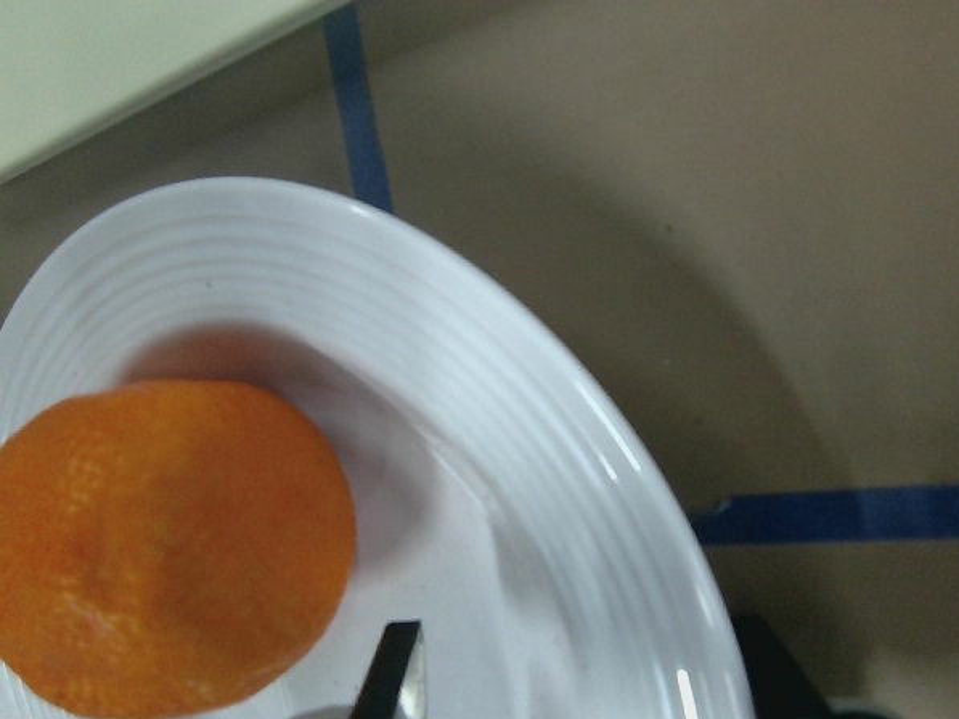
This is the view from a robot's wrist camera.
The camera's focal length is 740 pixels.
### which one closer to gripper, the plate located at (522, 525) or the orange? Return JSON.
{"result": "plate"}

